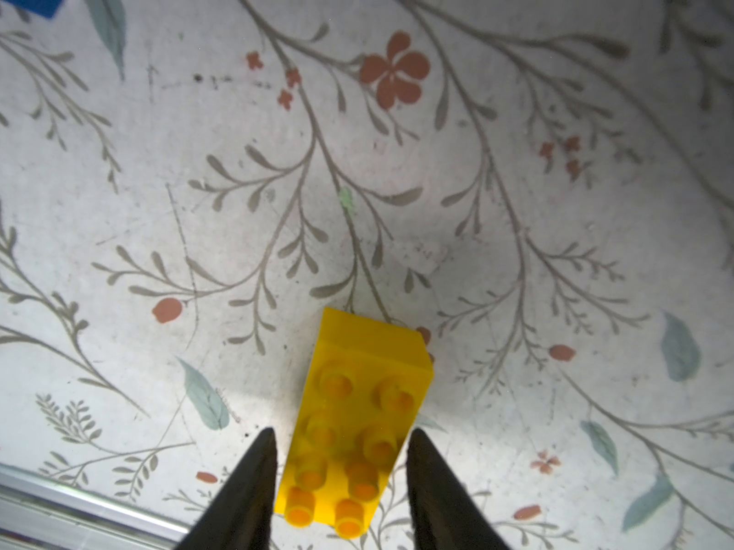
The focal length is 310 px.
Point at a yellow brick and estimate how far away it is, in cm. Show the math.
Position in the image: (369, 376)
Edge pixels: (298, 413), (404, 441)
Apparent size = sqrt((404 - 298)^2 + (441 - 413)^2) = 110 px
True size ≈ 3.0 cm
Distance = focal length * true size / apparent size = 310 * 3.0 / 110 = 8.5 cm
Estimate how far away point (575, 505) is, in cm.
12.1
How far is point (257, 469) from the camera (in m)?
0.08
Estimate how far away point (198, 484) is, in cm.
12.4
